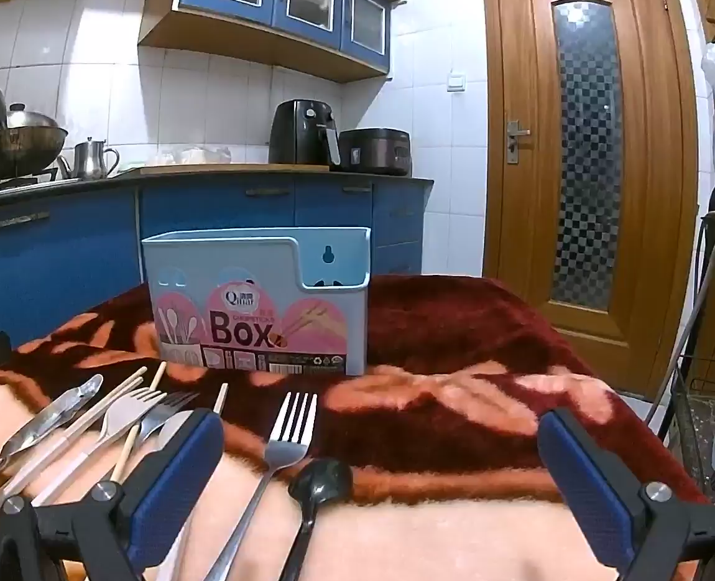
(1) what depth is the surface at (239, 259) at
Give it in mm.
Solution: approx. 273 mm
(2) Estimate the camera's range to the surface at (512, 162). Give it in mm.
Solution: approx. 1392 mm
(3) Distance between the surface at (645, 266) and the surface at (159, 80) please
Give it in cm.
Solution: approx. 191.8 cm
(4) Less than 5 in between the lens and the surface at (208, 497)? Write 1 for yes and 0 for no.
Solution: 0
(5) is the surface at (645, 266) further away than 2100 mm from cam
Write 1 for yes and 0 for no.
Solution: 0
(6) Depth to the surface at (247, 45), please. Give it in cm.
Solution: approx. 118.5 cm
